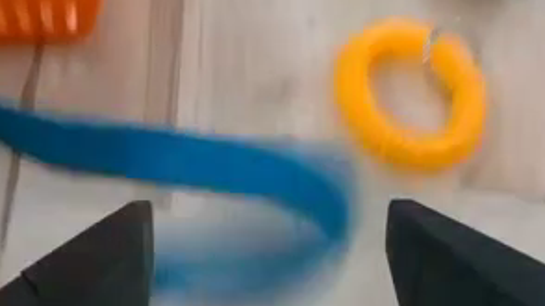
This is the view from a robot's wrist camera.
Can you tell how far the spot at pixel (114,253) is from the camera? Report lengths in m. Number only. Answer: 0.080
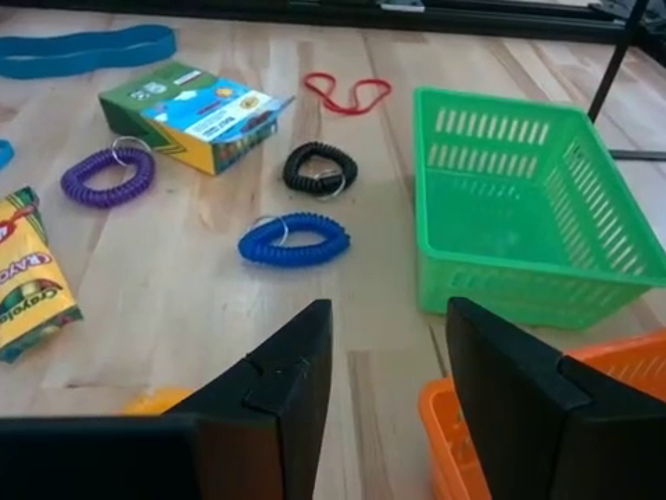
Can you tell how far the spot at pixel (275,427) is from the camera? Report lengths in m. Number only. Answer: 0.058
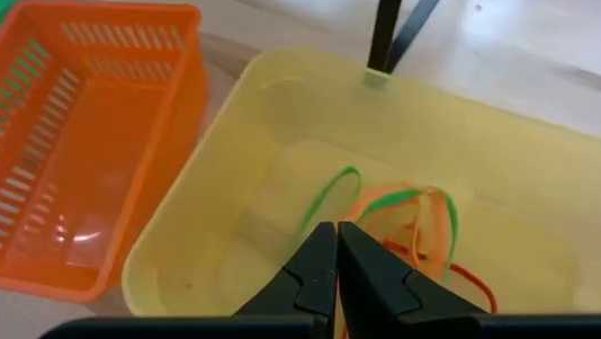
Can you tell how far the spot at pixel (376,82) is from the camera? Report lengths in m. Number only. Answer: 0.162
